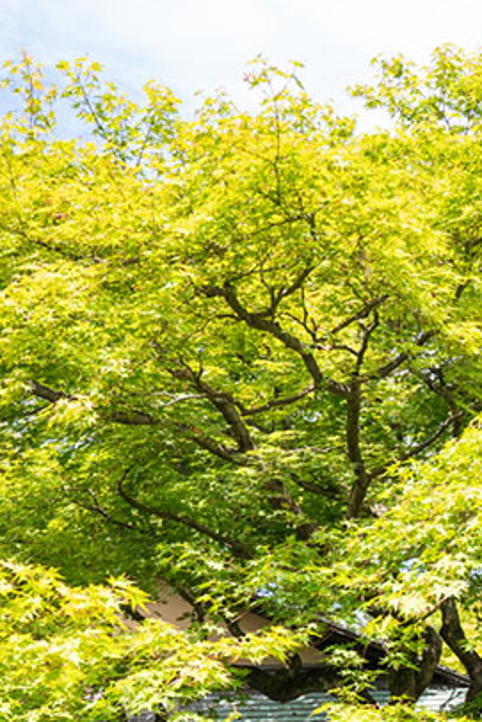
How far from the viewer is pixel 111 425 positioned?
33.4 ft

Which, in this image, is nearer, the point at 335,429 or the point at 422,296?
the point at 422,296

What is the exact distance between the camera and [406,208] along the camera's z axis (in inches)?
355

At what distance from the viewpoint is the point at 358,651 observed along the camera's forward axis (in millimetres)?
9623

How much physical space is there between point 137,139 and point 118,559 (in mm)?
5200

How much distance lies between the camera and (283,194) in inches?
351

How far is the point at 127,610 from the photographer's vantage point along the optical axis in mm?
9304

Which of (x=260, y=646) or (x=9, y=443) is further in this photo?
(x=9, y=443)

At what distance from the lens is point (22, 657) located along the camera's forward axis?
6.53 meters

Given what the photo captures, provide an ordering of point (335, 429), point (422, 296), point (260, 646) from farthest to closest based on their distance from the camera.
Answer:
point (335, 429)
point (422, 296)
point (260, 646)

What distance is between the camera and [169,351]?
9.62 metres

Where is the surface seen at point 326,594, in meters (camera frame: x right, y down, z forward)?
(0.58, 1.59, 8.34)

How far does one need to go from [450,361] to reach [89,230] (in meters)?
3.09

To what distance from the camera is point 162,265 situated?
9.47m

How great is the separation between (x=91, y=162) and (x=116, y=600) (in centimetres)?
568

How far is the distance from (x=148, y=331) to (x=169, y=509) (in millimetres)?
1828

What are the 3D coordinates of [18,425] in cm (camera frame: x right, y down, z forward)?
(-208, 61, 1163)

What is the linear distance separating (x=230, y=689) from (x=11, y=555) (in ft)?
7.72

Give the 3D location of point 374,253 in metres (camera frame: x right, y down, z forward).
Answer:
(0.95, -0.75, 9.04)

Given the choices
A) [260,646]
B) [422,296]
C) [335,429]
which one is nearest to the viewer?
[260,646]

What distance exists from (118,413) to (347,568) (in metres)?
2.80

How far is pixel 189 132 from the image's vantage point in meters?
10.5

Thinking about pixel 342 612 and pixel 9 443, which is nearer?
pixel 342 612
